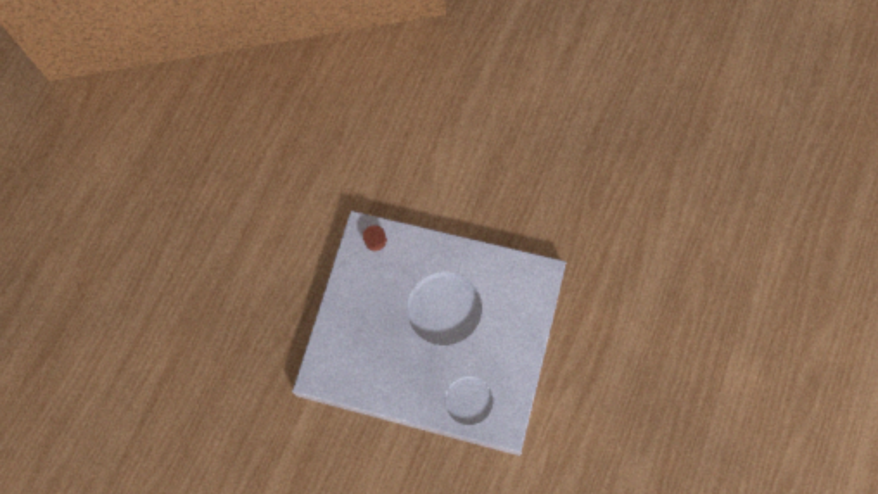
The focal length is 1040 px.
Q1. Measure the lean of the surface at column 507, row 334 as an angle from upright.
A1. 90 deg

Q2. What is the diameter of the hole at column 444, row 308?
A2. 4 centimeters

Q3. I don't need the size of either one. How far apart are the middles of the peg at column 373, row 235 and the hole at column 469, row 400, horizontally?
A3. 11 centimeters

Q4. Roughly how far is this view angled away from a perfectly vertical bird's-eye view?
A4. 19 deg

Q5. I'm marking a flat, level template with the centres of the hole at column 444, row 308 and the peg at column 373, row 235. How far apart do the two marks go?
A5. 6 centimeters

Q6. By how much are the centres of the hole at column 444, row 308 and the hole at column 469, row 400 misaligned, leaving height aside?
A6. 5 centimeters

